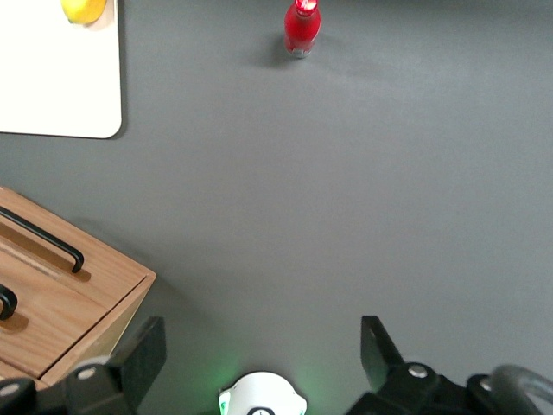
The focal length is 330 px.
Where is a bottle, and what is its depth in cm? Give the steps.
Pixel: (302, 19)
Endpoints: (284, 28), (319, 28)
Span in the image = 319 - 284 = 35 px
True span ≈ 4.7 cm
Distance from the camera = focal length · true span / span in the image = 330 · 4.7 / 35 = 44.3 cm
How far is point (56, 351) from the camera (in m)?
0.375
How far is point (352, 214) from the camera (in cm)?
62.5
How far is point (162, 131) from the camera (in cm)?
59.8
